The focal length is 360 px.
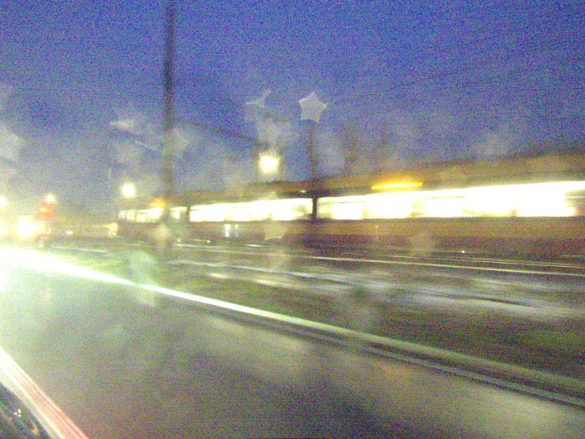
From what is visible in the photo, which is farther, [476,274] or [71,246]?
[71,246]

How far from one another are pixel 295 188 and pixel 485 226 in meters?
9.11

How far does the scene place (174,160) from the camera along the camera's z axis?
1681cm

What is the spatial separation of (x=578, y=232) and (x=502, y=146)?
3500mm

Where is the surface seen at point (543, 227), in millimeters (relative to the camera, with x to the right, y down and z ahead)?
(8031, 252, 11589)

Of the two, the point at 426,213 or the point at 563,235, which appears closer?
the point at 563,235

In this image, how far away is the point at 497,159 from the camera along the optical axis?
41.7ft

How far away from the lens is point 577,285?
6.82m

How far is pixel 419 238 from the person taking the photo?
14250 mm

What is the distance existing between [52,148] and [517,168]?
2428 centimetres

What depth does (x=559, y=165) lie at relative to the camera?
37.4 ft

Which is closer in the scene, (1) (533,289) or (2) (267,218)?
(1) (533,289)

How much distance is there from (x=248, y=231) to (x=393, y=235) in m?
8.94

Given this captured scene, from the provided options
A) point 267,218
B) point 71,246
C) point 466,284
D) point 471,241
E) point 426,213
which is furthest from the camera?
point 71,246

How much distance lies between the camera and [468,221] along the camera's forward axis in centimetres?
1307

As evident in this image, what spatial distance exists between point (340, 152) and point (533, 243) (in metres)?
54.4

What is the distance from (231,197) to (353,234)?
8.87 metres

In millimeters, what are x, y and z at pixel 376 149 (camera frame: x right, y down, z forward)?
(10068, -8156, 43411)

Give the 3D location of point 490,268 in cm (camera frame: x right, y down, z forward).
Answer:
(463, 111, 846)

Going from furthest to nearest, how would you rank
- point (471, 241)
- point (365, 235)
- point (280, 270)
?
point (365, 235) → point (471, 241) → point (280, 270)

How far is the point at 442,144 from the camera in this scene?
13694mm

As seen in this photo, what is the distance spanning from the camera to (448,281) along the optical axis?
27.3 ft

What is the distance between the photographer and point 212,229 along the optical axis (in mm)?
23191
